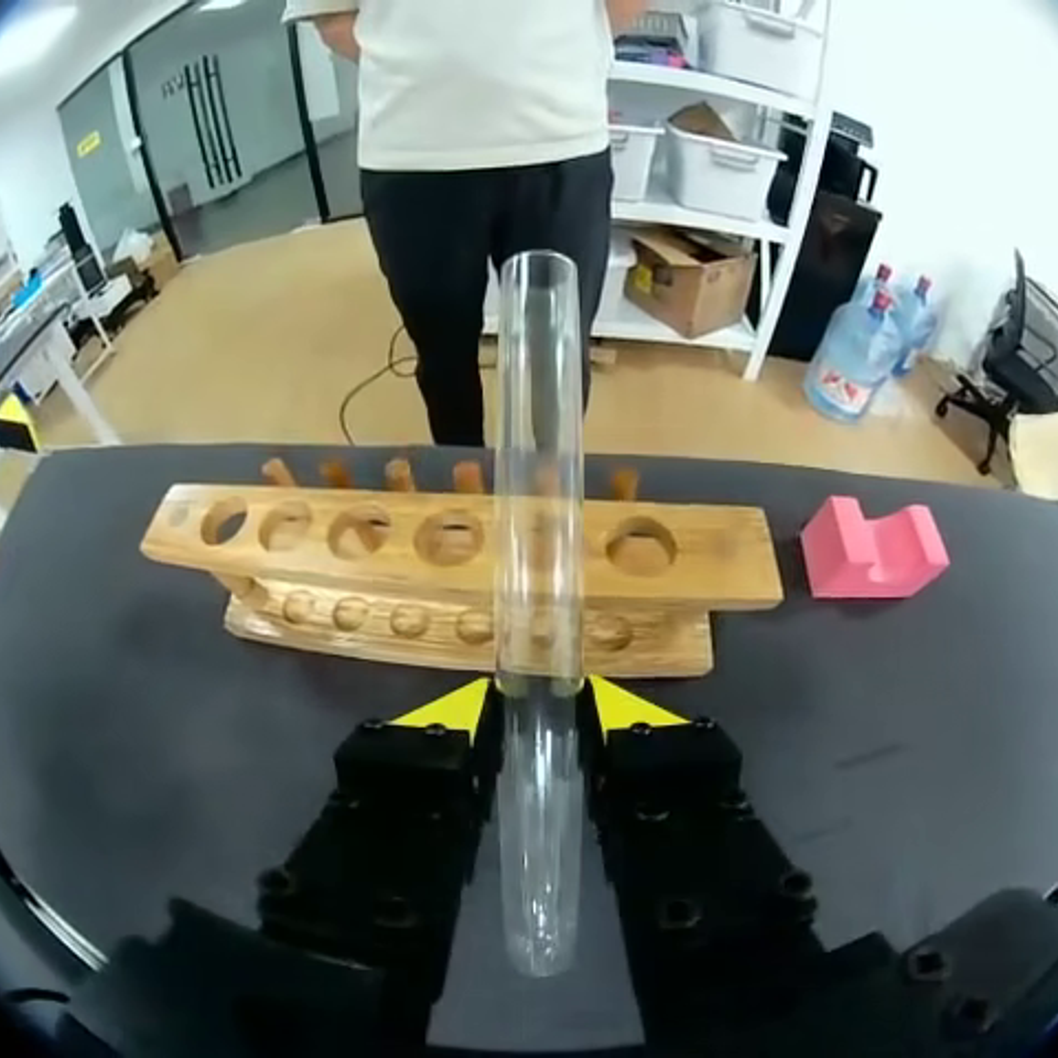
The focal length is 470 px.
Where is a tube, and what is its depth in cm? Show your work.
Position in the image: (536, 364)
Opposite edges: (494, 613), (580, 613)
Apparent size = 580 − 494 = 86 px
Actual size ≈ 2.0 cm
Depth = focal length × actual size / apparent size = 470 × 2.0 / 86 = 10.9 cm
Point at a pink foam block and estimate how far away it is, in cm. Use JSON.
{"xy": [860, 556], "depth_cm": 19.4}
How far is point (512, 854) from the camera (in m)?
0.085
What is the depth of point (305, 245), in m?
2.323
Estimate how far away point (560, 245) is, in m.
0.574
